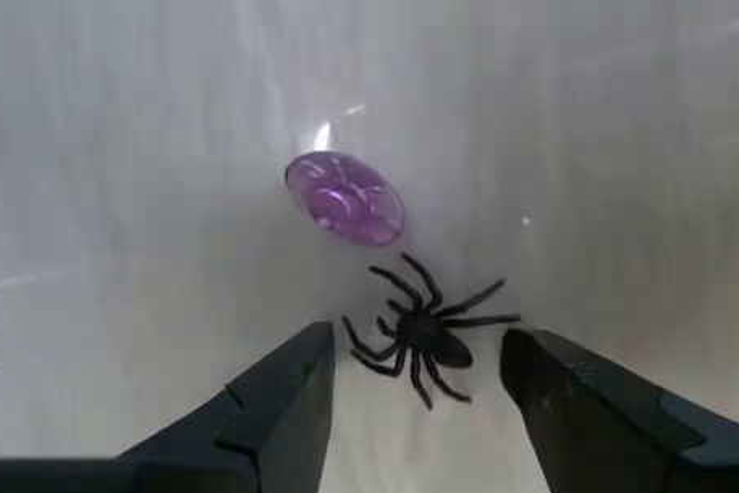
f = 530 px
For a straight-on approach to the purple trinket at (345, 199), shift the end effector 18 mm left and 32 mm up.
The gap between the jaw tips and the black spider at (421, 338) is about 7 mm.
